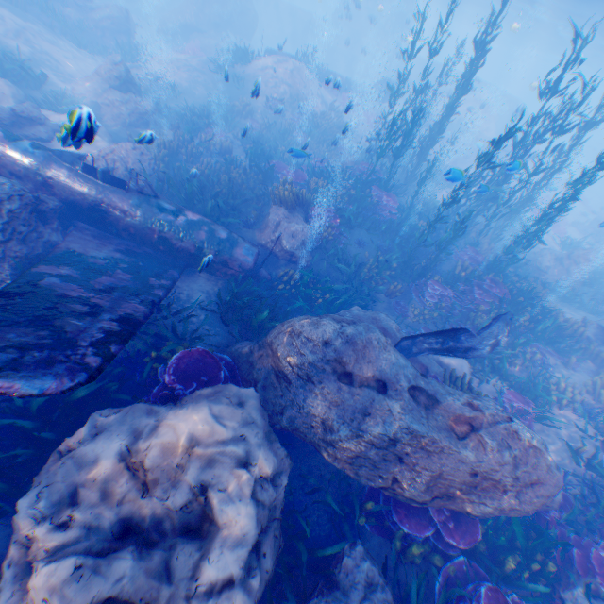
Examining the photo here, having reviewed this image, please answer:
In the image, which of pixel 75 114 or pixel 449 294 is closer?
pixel 75 114

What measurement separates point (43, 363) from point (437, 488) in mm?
6308

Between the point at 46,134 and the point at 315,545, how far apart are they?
44.5ft

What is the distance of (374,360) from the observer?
6.16m

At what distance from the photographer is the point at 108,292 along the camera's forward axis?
588 cm

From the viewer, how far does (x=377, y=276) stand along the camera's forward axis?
11.4 metres

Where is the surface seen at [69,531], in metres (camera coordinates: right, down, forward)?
(-2.73, 2.69, 3.54)

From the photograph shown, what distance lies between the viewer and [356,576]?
4.60 meters

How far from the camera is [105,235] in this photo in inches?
317

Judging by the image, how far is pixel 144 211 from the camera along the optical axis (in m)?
7.91

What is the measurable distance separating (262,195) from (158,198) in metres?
5.01

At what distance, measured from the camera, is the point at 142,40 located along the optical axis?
2586 centimetres

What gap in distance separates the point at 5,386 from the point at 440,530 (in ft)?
24.1

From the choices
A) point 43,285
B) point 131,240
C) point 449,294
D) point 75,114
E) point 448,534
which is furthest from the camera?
point 449,294

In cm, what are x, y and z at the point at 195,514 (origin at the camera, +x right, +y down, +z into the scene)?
(-132, 264, 375)

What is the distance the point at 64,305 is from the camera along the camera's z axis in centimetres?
497

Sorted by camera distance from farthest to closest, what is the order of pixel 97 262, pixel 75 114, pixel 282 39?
1. pixel 282 39
2. pixel 97 262
3. pixel 75 114

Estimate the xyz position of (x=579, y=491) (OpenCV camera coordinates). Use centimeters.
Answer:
(667, 454, 725)

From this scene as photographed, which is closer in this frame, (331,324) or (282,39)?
(331,324)

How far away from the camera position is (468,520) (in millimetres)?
5941

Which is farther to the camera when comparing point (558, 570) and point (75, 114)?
point (558, 570)

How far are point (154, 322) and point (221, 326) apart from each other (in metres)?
1.62

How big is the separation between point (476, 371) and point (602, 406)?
348cm
